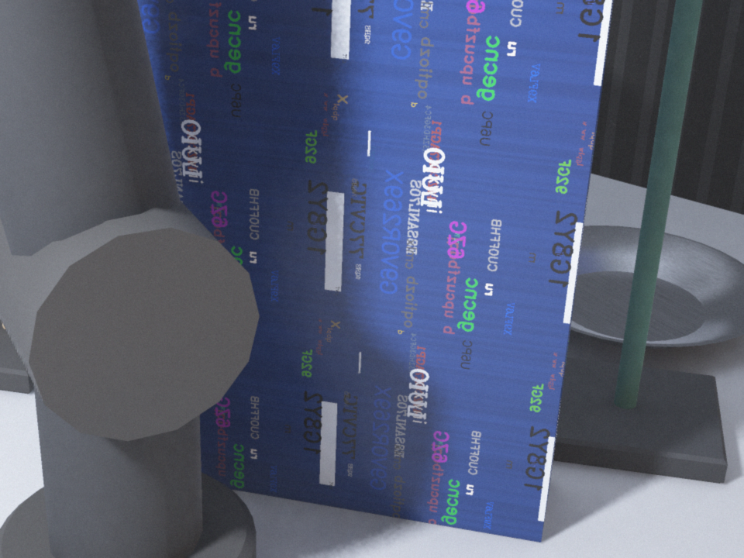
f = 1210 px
(1) Length of the straight line joining the point at (649, 425) and the point at (416, 365) (millimeters)?
Solution: 164 millimeters
(2) Length of the straight line joining the point at (420, 238) and the point at (522, 270) (millimeters)?
Solution: 46 millimeters
(3) Length of the straight line joining the point at (212, 76) and the point at (214, 241) (millimeters)?
Solution: 111 millimeters
(4) Check which of the point at (649, 425) and the point at (420, 238) is farther from the camera.
Solution: the point at (649, 425)
(5) Is the separation between the point at (214, 241) and the camera under 1000 millimeters? (Y/N)
Solution: Y
(6) Range to the point at (133, 35) (millimeters)?
Solution: 402 millimeters
(7) Where along the depth axis is the point at (212, 76), counting from the camera (millimeters)?
Solution: 505 millimeters
(8) i need the depth for the point at (416, 365)
In millimeters, please.
Solution: 545 millimeters
